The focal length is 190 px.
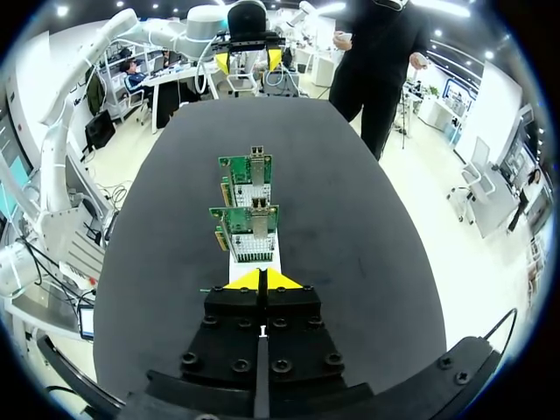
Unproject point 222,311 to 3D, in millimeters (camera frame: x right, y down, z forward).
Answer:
(-21, 49, 72)

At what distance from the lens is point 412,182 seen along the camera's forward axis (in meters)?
1.556

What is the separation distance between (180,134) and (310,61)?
504.5 centimetres

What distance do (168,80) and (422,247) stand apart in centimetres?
248.9

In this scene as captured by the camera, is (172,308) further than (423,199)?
No

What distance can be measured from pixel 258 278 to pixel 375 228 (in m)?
0.305

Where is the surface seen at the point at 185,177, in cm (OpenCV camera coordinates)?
(-19.8, -6.5, 40.3)

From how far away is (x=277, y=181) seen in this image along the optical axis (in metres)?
0.392

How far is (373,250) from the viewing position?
28.9cm

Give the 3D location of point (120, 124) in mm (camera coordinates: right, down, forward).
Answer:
(-2864, -1533, 2422)

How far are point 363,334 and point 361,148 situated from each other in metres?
0.480

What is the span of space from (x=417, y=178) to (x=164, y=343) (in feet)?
7.836

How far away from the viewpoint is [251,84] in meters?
2.155

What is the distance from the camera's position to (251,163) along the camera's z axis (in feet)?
0.714

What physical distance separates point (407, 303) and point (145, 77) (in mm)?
3215

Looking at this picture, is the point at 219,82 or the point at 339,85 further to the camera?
the point at 219,82

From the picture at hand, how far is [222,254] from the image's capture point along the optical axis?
29.1 centimetres

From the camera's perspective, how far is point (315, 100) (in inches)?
28.02

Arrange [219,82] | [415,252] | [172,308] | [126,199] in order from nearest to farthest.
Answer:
[172,308]
[415,252]
[126,199]
[219,82]

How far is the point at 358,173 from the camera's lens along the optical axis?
414 millimetres

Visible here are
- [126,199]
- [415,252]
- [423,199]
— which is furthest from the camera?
[423,199]

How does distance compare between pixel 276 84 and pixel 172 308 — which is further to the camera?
pixel 276 84

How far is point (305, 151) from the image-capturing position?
460 mm
